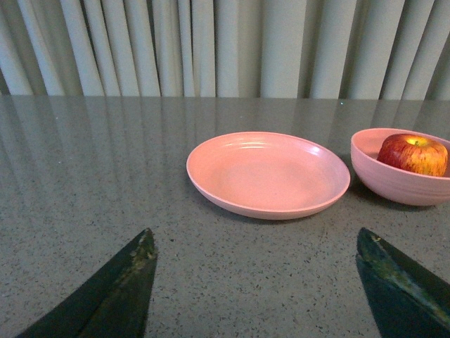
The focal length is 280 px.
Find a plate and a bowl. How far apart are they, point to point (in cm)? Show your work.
Plate: pixel (267, 172), depth ≈ 37.2 cm
Bowl: pixel (394, 186), depth ≈ 29.0 cm
Gap in the image plane ≈ 12.1 cm
Depth gap = 37.2 − 29.0 = 8.2 cm
Total distance = √(gap in the image plane² + depth gap²) = √(12.1² + 8.2²) = 14.6 cm
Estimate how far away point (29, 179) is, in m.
0.358
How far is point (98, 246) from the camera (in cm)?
25.8
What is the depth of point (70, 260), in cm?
24.4
